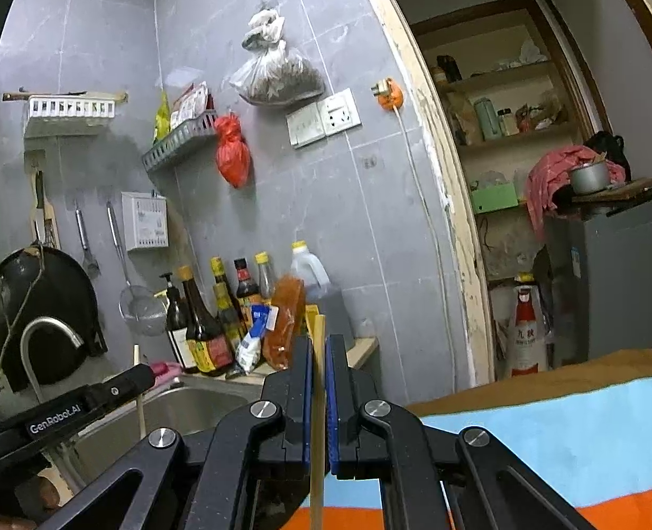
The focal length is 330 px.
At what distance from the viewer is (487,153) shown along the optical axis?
1.65m

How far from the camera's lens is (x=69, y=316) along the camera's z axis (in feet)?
1.79

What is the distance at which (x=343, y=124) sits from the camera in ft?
2.12

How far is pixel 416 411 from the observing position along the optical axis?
1.270ft

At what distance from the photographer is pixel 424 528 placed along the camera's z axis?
0.04 meters

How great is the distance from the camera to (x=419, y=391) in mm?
702

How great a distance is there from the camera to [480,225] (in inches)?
68.33

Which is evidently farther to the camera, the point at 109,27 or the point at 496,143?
the point at 496,143

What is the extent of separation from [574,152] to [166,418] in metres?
1.88

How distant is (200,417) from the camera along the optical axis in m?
0.66

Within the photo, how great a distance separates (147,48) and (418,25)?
1528mm

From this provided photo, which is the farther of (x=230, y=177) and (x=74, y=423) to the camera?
(x=230, y=177)

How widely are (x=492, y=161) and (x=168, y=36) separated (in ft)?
5.68

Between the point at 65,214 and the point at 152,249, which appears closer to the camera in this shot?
the point at 65,214

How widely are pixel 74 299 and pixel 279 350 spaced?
0.48 metres

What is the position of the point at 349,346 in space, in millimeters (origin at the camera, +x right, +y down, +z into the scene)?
(52, 175, 689)

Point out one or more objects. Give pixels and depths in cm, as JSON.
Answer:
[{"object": "sink", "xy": [183, 408], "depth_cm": 66.4}]

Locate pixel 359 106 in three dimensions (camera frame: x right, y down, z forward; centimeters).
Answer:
(7.3, -33.2, 62.4)
